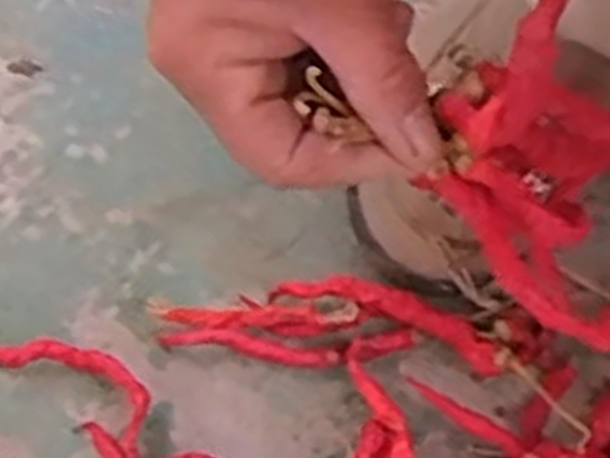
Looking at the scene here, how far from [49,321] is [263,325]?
0.083 m

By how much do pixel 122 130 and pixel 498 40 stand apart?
154mm

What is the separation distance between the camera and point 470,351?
437 mm

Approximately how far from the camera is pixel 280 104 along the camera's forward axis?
0.314m

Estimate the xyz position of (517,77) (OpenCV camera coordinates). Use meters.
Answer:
(0.055, -0.039, 0.313)

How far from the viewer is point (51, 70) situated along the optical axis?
20.00 inches

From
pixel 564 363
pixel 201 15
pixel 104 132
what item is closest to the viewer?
pixel 201 15

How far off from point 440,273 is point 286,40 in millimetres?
155

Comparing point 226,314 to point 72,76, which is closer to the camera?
point 226,314

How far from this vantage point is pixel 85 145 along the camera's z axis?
0.493 metres

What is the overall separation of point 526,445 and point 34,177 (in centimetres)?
22.2

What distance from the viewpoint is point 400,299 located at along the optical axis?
0.442 m

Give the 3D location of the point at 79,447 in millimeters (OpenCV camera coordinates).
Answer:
(-84, 82, 448)

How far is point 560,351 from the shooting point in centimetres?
44.3

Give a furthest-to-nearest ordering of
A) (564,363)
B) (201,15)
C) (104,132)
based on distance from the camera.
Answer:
(104,132) > (564,363) > (201,15)

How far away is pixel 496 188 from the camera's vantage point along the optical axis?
34.0 centimetres

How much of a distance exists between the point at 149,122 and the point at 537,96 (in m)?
0.218

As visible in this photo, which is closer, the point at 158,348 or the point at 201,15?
the point at 201,15

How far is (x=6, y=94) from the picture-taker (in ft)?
1.662

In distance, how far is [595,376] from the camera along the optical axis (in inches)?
17.54

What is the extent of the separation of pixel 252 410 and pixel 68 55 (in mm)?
170

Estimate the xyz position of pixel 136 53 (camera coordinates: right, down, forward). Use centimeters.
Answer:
(-6.9, -7.2, 50.7)

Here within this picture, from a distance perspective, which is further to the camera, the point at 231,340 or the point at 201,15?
the point at 231,340
